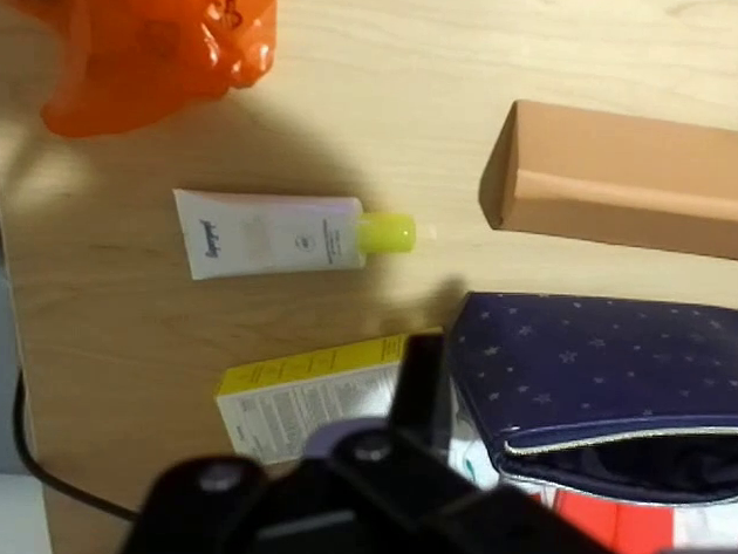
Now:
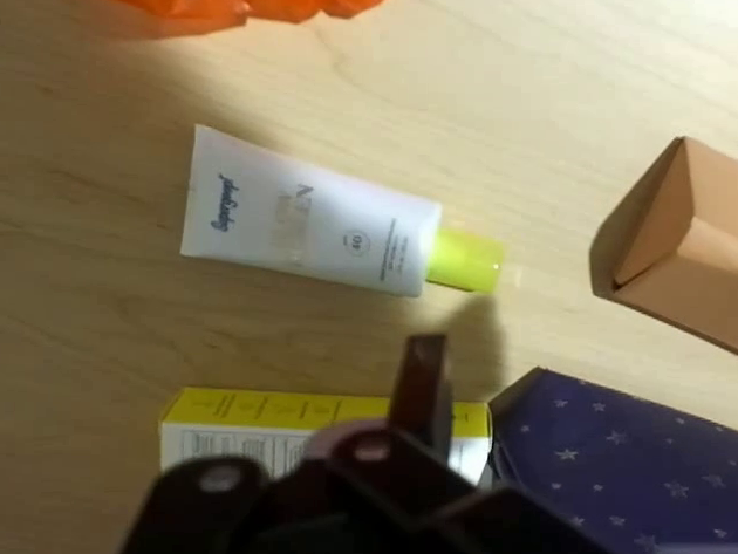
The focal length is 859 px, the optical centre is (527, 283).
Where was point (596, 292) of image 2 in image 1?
[492, 227]
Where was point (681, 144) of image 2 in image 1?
[516, 108]
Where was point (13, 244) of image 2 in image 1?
[82, 302]
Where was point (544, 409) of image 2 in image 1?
[474, 322]
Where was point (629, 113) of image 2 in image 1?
[473, 93]
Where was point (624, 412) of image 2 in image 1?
[532, 310]
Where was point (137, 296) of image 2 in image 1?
[175, 315]
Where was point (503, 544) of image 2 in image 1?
on the gripper
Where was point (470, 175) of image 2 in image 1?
[374, 169]
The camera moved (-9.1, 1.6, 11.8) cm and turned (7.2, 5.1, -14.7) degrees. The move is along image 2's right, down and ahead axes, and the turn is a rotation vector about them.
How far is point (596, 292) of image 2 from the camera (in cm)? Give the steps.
Same point in image 1: (492, 227)
Lens distortion: small
Without the rotation = (492, 227) rotated by (-7.2, -5.1, 14.7) degrees = (417, 317)
Parallax in x = 417 − 596 = -179 px
Pixels from centre = 417 − 527 = -110 px
Depth = (focal length × move right − pixels from centre × move ahead) ÷ parallax = (859 × (-9.1) − (-110) × 11.8) ÷ (-179) = (-7816.9 − (-1298)) ÷ (-179) = -6518.9 ÷ (-179) = 36.4 cm
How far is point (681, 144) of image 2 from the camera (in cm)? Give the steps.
Same point in image 1: (516, 108)
Lens distortion: small
Without the rotation = (516, 108) rotated by (-7.2, -5.1, 14.7) degrees = (471, 210)
Parallax in x = 471 − 681 = -210 px
Pixels from centre = 471 − 527 = -56 px
Depth = (focal length × move right − pixels from centre × move ahead) ÷ parallax = (859 × (-9.1) − (-56) × 11.8) ÷ (-210) = (-7816.9 − (-660.8)) ÷ (-210) = -7156.1 ÷ (-210) = 34.1 cm
